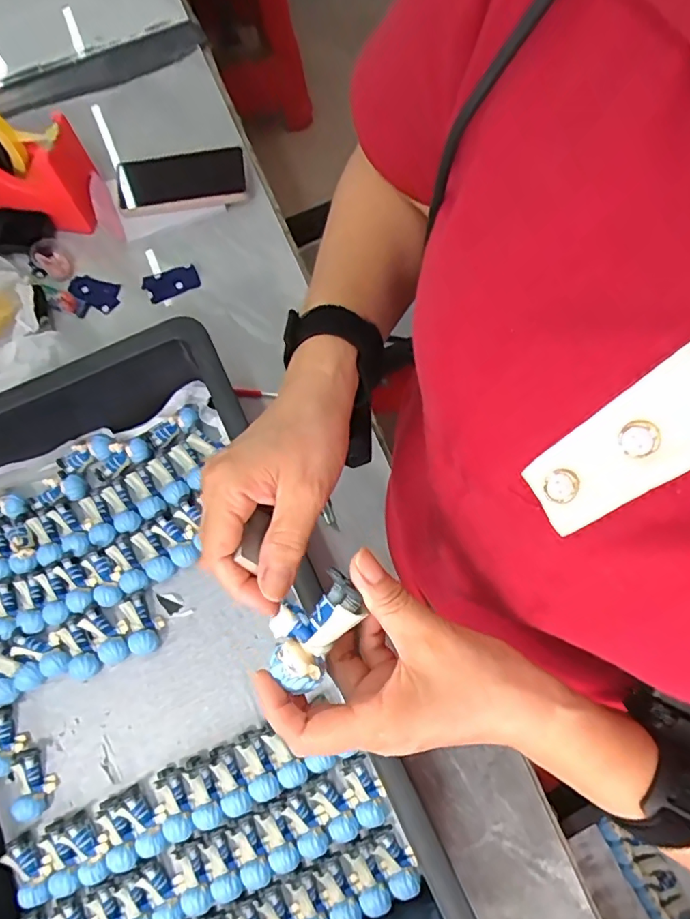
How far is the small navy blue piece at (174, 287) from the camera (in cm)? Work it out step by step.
Edge pixels: (142, 290), (198, 272)
Actual span ~ 6.7 cm
Apparent span = sqrt((198 - 142)**2 + (290 - 272)**2) = 59 px
Focal length ~ 530 px
Depth = focal length * actual span / apparent span = 530 * 6.7 / 59 = 60.2 cm
